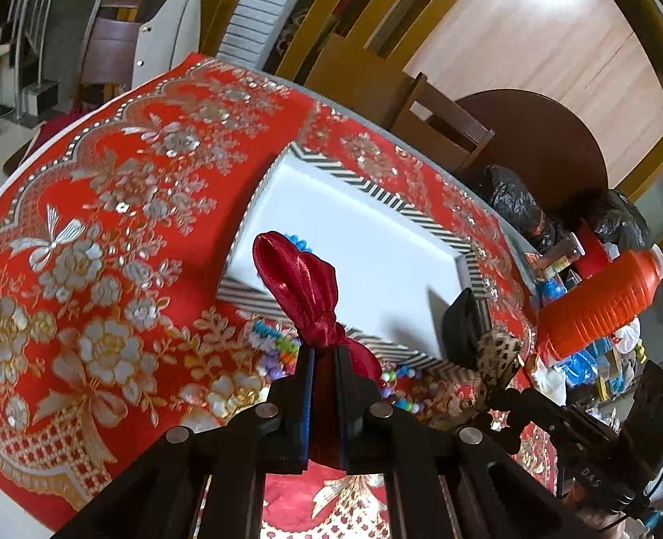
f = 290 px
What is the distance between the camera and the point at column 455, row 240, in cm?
around 42.8 cm
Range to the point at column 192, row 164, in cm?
around 29.3 cm
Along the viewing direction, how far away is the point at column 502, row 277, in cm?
around 54.5 cm
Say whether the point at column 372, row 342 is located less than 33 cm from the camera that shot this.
yes
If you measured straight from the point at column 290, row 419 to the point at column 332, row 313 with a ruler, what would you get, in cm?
around 5.9 cm
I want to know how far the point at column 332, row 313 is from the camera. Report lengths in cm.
around 12.9 cm
